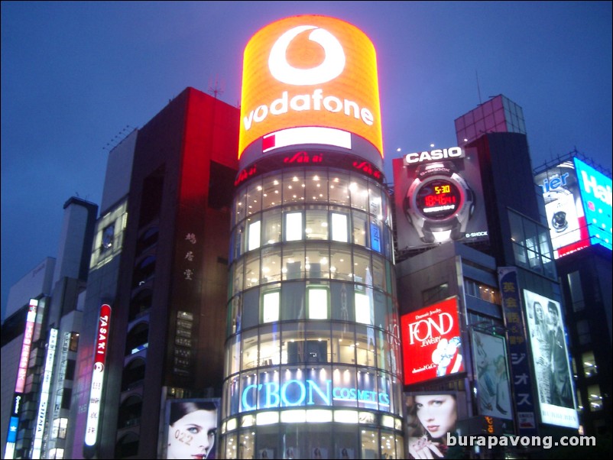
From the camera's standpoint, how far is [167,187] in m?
66.8

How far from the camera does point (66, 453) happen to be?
6738 cm

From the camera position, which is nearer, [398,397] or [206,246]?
[398,397]

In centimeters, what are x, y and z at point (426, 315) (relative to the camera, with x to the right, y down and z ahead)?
(1015, 719, 5831)

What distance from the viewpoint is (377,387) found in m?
50.9

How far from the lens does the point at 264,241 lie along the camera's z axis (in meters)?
55.5

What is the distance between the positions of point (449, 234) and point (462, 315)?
12276mm

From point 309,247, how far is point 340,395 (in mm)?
11750

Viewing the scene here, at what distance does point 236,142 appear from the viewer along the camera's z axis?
231 feet

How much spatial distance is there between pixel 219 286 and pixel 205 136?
15.6m

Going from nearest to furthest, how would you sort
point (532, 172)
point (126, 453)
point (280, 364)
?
point (280, 364) → point (126, 453) → point (532, 172)

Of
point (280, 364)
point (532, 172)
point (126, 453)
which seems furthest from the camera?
point (532, 172)

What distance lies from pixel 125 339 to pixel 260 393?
20.4 metres

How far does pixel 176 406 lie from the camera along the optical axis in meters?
52.0

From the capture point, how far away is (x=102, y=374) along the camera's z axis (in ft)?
208

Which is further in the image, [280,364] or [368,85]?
[368,85]

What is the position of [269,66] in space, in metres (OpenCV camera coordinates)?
(-3.41, -15.10, 63.69)

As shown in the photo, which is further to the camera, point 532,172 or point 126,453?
point 532,172

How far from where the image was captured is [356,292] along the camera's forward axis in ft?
175

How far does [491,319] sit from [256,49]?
33.2m

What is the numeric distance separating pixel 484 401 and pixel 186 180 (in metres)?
33.2

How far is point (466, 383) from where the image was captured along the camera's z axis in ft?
175

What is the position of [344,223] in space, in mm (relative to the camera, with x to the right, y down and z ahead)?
(3040, -522, 55562)
